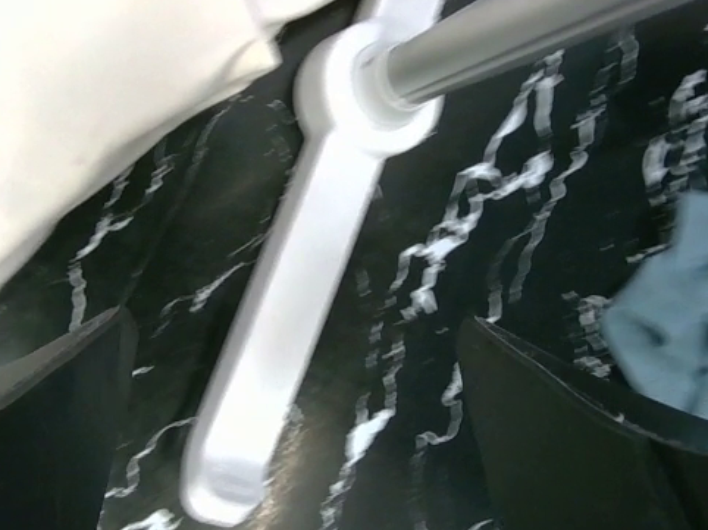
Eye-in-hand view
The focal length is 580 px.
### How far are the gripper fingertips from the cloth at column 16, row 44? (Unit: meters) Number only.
0.126

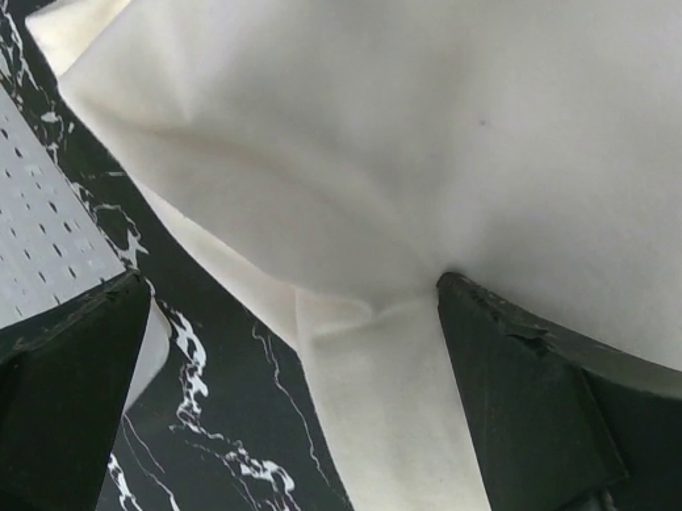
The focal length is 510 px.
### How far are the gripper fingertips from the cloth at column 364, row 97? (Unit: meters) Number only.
0.058

